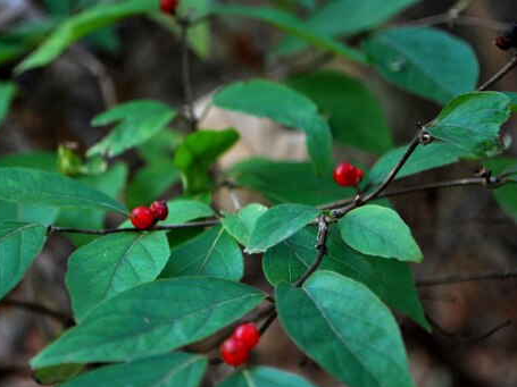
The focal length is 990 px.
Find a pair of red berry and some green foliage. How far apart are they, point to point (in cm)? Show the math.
Pair of red berry: pixel (240, 344), depth ≈ 25.9 cm
Green foliage: pixel (353, 342), depth ≈ 23.8 cm
Gap in the image plane ≈ 2.6 cm
Depth gap = 25.9 - 23.8 = 2.1 cm
Straight-line distance = √(gap in the image plane² + depth gap²) = √(2.6² + 2.1²) = 3.3 cm
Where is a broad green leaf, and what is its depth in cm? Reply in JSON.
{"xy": [151, 320], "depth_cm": 25.0}
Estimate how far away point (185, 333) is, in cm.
24.8
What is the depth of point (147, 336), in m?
0.246
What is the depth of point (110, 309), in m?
0.249
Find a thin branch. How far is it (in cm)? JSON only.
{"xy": [138, 230], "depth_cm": 29.7}
